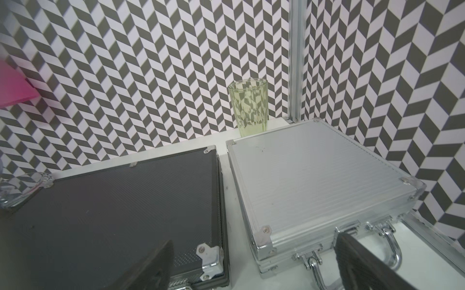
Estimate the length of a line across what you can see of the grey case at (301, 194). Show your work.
Real size ≈ 21.3 cm
Opposite edges: (241, 210), (400, 169)
Apparent size = √((400 − 241)² + (210 − 169)²) = 164 px
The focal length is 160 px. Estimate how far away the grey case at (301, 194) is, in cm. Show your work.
Distance = focal length × real size ÷ apparent size = 160 × 21.3 ÷ 164 = 20.8 cm
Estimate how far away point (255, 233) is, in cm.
17.4
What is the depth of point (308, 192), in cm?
20.3
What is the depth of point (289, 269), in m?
0.20
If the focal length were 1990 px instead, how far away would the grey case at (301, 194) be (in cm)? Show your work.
Distance = focal length × real size ÷ apparent size = 1990 × 21.3 ÷ 164 = 258.5 cm
